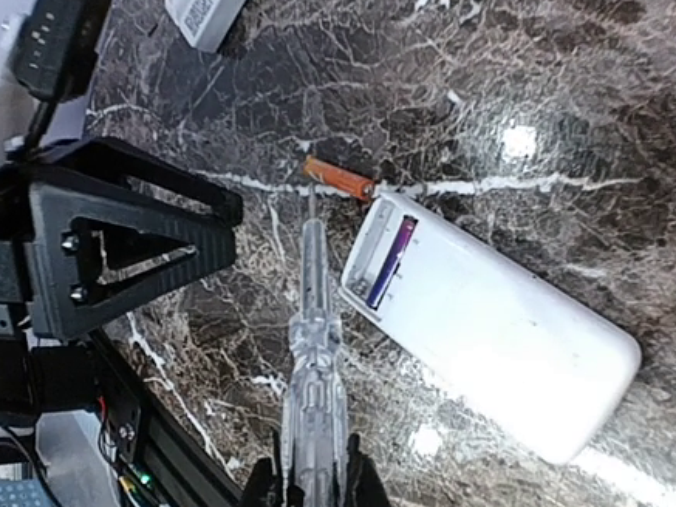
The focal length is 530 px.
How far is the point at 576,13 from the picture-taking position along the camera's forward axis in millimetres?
181

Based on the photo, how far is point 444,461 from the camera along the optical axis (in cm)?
22.0

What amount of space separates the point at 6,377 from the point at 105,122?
264 mm

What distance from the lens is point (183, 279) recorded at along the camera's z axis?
0.198 metres

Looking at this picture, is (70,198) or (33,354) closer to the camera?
(70,198)

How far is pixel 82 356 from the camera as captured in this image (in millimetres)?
441

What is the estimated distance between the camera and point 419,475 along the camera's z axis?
0.749 ft

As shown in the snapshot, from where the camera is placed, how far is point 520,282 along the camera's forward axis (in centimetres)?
18.2

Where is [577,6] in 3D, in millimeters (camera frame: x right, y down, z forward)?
(97, -96, 180)

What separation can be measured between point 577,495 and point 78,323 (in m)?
0.205

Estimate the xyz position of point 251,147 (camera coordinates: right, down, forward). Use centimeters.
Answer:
(-5.3, -6.5, 31.6)

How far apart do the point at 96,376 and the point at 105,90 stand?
28.5 cm

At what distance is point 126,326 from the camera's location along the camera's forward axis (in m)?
0.430

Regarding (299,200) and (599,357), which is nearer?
(599,357)

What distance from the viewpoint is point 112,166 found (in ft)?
0.753

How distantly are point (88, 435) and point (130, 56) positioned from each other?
1.260 ft

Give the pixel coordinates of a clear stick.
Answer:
(313, 302)

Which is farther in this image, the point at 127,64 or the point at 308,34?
the point at 127,64
